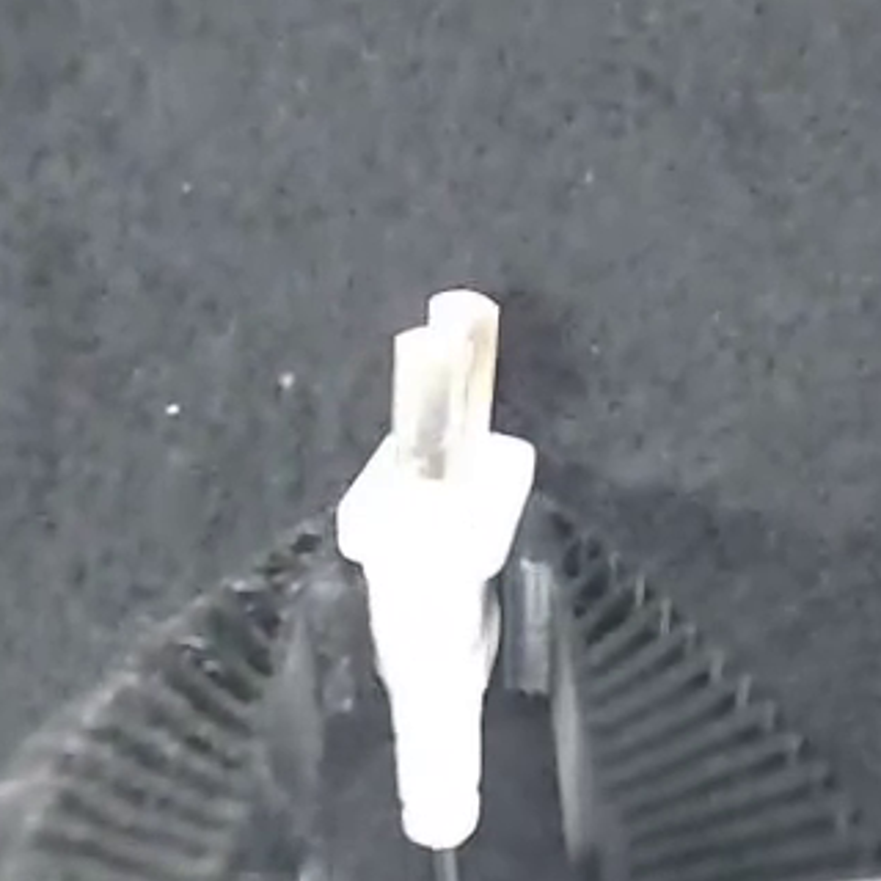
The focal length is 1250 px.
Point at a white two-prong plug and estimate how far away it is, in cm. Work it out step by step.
Position in the image: (436, 571)
Edge pixels: (338, 551), (496, 577)
Apparent size = sqrt((496 - 338)**2 + (577 - 551)**2) = 160 px
Actual size ~ 1.5 cm
Distance = focal length * actual size / apparent size = 1250 * 1.5 / 160 = 11.7 cm
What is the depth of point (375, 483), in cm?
11.4
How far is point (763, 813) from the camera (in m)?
0.087
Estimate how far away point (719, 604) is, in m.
0.125
